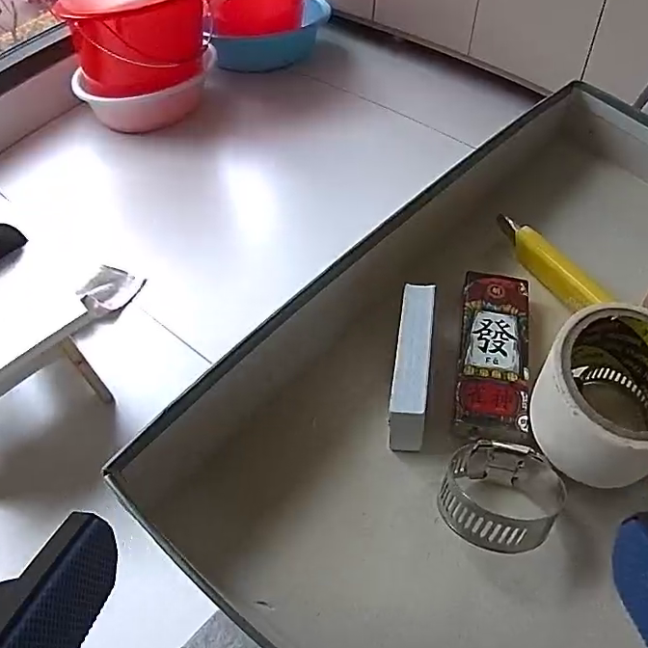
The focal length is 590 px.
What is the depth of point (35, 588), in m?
0.079
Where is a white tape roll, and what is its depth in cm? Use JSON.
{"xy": [613, 395], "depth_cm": 18.4}
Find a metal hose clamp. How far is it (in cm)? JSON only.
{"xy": [498, 508], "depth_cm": 15.2}
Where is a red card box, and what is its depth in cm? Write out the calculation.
Pixel: (491, 357)
Endpoints: (459, 353), (528, 359)
Apparent span = sqrt((528 - 459)**2 + (359 - 353)**2) = 69 px
Real span ~ 2.3 cm
Depth = focal length * real span / apparent span = 590 * 2.3 / 69 = 19.7 cm
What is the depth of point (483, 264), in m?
0.228
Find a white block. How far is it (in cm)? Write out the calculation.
Pixel: (411, 366)
Endpoints: (403, 453), (421, 286)
Apparent span = sqrt((421 - 403)**2 + (453 - 286)**2) = 168 px
Real span ~ 5.3 cm
Depth = focal length * real span / apparent span = 590 * 5.3 / 168 = 18.6 cm
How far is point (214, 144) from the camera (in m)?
1.128
